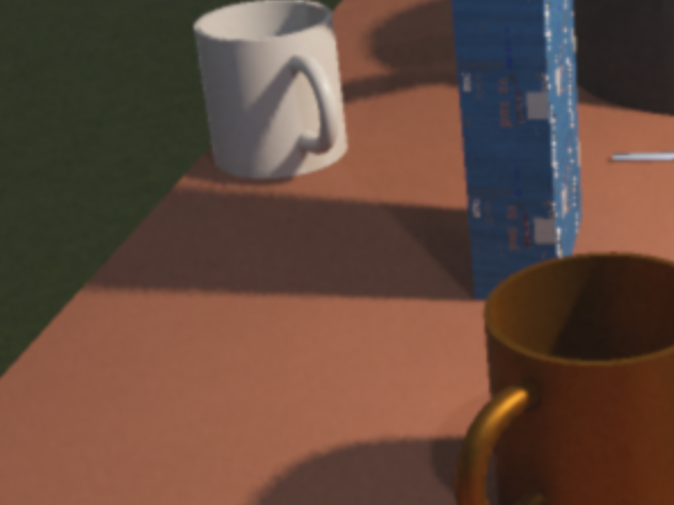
Query: Distance of the point at <407, 231> from the lens, in cm? Use a full sentence.
Result: Relative to the camera, the point at <407, 231> sits at a depth of 76.4 cm.
Query: Under 70 cm from the camera, the mug near <597, 423>?
Result: yes
Query: What's the distance from my viewpoint to the point at <547, 503>, in cm? Use a full sentence.
Result: The camera sees the point at <547, 503> at a depth of 51.0 cm.
Query: Which sits in front relative to the camera, the point at <259, 23> or the point at <508, 69>? Use a full sentence.
Result: Weighing the point at <259, 23> against the point at <508, 69> for camera distance, the nearer is the point at <508, 69>.
Query: The point at <314, 229>: more than 110 cm from the lens or not?
Result: no
Query: Which lies at the greater depth: the point at <293, 492> or the point at <474, 220>? Use a full sentence.
Result: Out of the point at <293, 492> and the point at <474, 220>, the one further from the camera is the point at <474, 220>.
Query: Next, the distance between the point at <508, 69> and the mug near <597, 423>. Give it in cm. Use a full sentence.
Result: The Euclidean distance from the point at <508, 69> to the mug near <597, 423> measures 20.0 cm.
Query: Not the pixel distance, the real one: how far is the point at <547, 503> from the point at <293, 492>, in cm? Use a full sentence.
Result: From the point at <547, 503> to the point at <293, 492> it is 10.6 cm.
